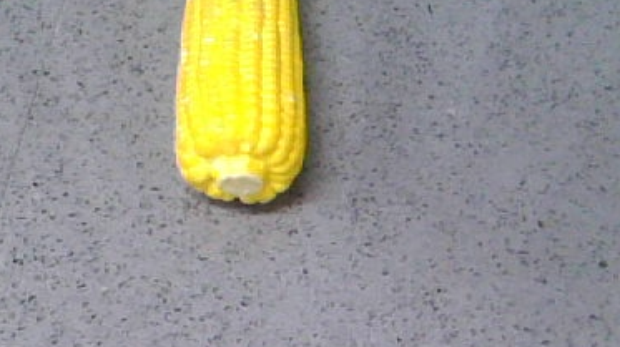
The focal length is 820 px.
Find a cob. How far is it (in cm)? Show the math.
Position in the image: (240, 87)
Edge pixels: (182, 43), (300, 43)
Apparent size = 300 − 182 = 118 px
Real size ≈ 4.8 cm
Distance = focal length × real size ÷ apparent size = 820 × 4.8 ÷ 118 = 33.4 cm
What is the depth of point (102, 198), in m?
0.33
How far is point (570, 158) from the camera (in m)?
0.35
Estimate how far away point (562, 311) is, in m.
0.30
